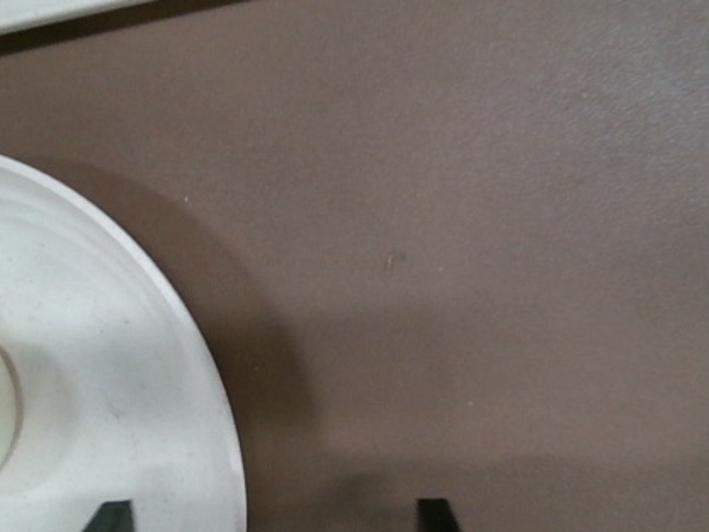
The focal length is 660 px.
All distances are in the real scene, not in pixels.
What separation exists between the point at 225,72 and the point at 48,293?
8.5 centimetres

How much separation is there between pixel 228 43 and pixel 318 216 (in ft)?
0.187

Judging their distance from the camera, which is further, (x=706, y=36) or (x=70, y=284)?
(x=70, y=284)

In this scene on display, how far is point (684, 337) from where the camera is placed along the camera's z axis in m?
0.177

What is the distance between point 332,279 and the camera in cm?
19.0

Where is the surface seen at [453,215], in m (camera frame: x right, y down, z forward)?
(0.027, -0.014, 0.184)

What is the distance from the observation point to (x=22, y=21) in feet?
0.612

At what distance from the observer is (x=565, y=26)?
17.7 centimetres

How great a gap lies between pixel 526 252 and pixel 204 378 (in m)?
0.094

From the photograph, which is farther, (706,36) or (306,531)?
(306,531)

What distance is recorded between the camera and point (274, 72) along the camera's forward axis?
189 mm

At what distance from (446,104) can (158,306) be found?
3.82 inches

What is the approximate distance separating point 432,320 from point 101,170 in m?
0.110

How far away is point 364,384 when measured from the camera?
19.0 centimetres

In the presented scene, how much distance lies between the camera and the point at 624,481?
0.181 metres

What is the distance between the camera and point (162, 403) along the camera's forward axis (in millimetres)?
191

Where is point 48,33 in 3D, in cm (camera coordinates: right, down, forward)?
(-9.4, -7.2, 19.9)

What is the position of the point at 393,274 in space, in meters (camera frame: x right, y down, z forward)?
(0.011, 0.002, 0.187)

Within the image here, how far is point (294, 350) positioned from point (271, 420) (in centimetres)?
2.3

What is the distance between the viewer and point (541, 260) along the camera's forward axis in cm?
18.1
